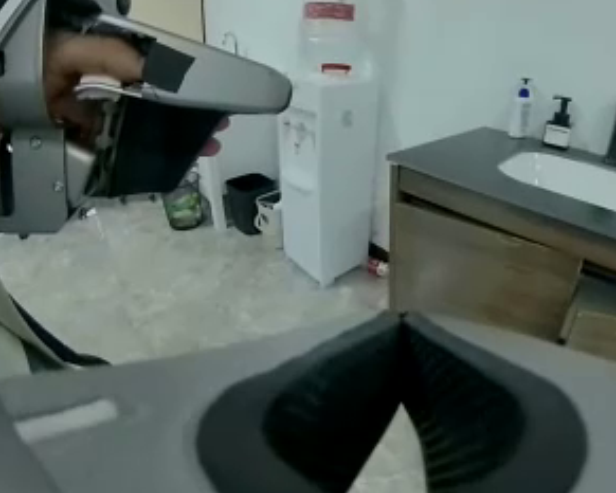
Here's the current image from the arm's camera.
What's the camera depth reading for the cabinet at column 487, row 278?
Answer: It's about 0.53m away.
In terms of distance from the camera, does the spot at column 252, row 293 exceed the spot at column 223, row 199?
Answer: No.
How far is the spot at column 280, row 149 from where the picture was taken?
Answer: 1.31m, roughly.
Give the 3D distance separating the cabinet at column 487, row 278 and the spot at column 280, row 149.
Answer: Best guess: 1.01m.
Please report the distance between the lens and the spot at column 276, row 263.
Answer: It's roughly 1.60m from the lens.
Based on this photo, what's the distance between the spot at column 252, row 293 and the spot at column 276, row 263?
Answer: My estimate is 0.21m.
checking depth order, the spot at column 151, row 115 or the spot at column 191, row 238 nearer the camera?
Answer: Pretty sure it's the spot at column 151, row 115.
